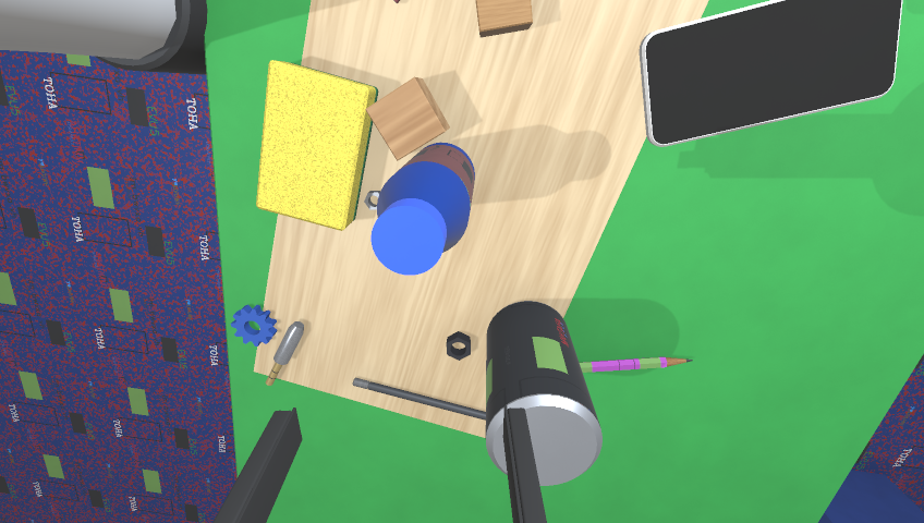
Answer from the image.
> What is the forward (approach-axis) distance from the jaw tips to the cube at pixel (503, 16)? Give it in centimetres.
~20.8cm.
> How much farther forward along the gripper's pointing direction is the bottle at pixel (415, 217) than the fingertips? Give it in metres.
~0.092m.
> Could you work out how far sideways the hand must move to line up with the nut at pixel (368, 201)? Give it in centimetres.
5.4cm to the left.
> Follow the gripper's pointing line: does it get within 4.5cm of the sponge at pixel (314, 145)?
No.
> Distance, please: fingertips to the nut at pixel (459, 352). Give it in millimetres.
~269mm.
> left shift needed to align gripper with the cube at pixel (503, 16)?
No.
